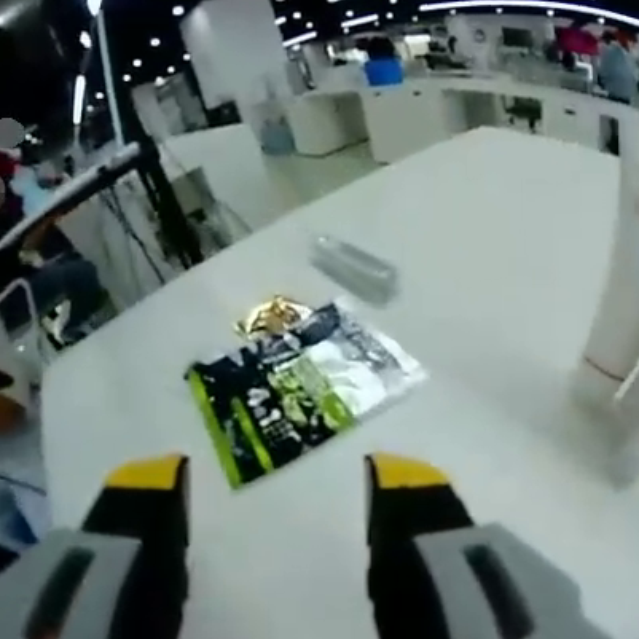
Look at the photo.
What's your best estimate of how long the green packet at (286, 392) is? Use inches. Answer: 6.4 inches end to end.
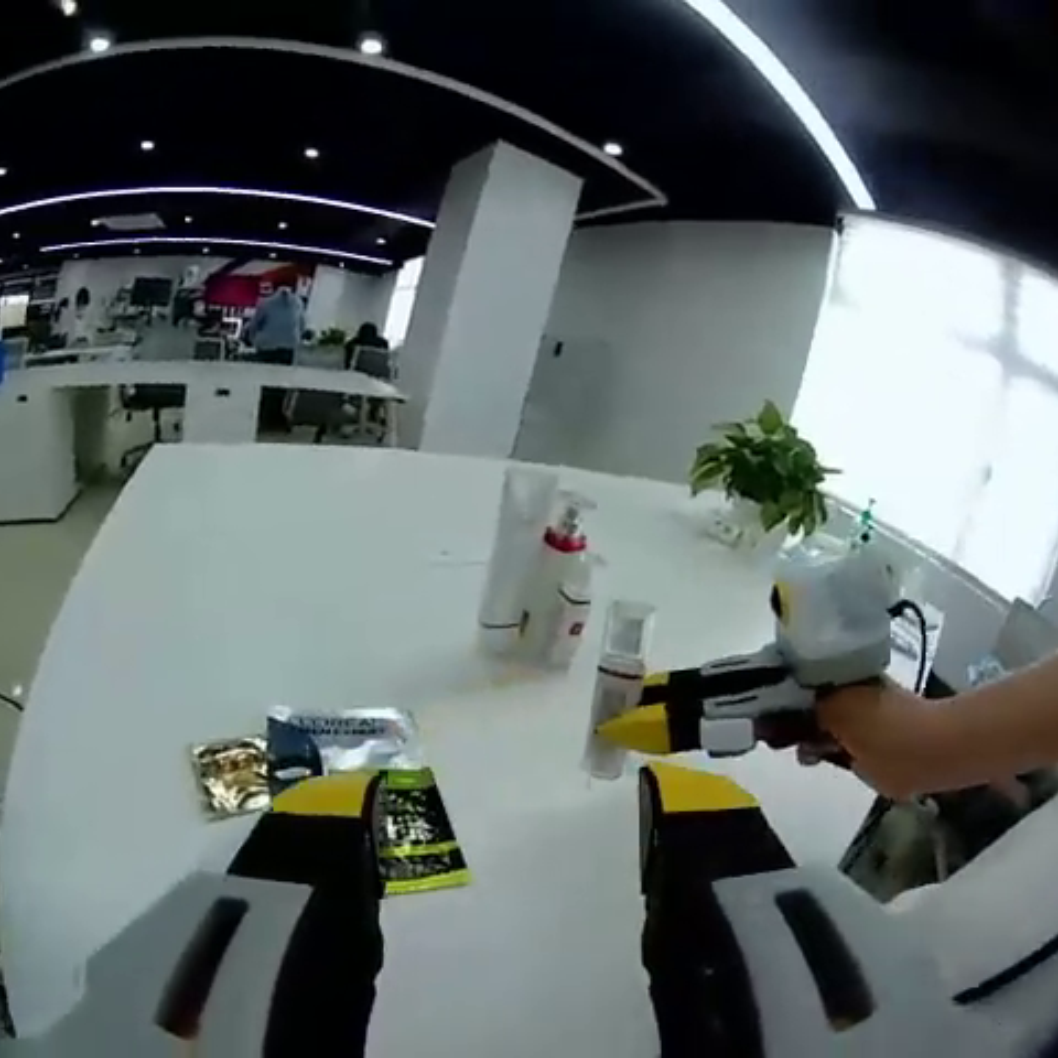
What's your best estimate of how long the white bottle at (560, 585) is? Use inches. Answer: 6.6 inches end to end.
